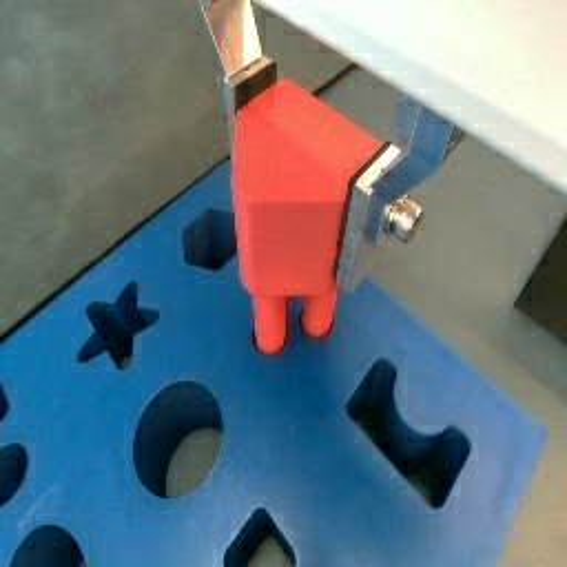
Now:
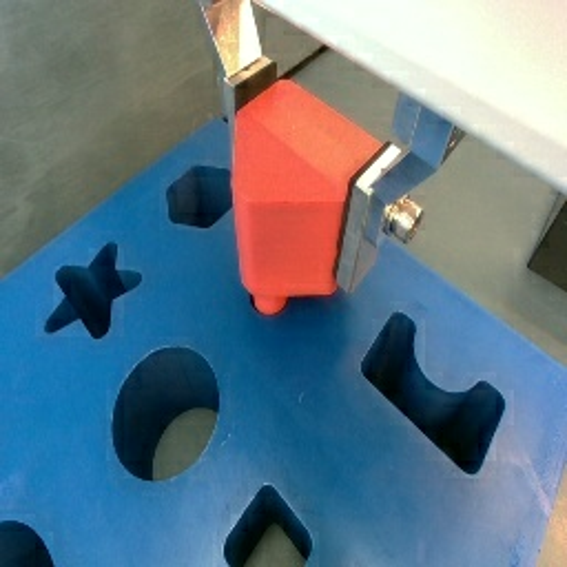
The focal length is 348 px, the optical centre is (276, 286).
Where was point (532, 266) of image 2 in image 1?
[518, 305]
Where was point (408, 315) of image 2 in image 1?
[391, 361]
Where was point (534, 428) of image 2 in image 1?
[496, 470]
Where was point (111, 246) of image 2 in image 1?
[134, 285]
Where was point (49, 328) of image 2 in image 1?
[81, 359]
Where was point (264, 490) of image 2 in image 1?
[258, 511]
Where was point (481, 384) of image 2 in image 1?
[451, 428]
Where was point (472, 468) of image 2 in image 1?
[438, 503]
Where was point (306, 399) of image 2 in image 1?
[297, 434]
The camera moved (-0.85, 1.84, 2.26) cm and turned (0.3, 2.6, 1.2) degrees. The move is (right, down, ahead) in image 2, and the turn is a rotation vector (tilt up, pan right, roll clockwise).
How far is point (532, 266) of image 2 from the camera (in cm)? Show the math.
Same point in image 1: (518, 305)
Lens distortion: small
With the camera's turn undone = (518, 305) rotated by (-0.3, -2.6, -1.2) degrees = (496, 301)
Parallax in x = 496 - 532 = -36 px
Pixels from centre = 496 - 276 = 220 px
Depth = (focal length · move right - pixels from centre · move ahead) / parallax = (348 · (-0.85) - 220 · 2.26) / (-36) = (-295.8 - 497.2) / (-36) = -793 / (-36) = 22.0 cm
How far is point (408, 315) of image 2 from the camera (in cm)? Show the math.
Same point in image 1: (391, 361)
Lens distortion: small, but non-square pixels can throw off triangulation
Depth by eye ≈ 15.7 cm
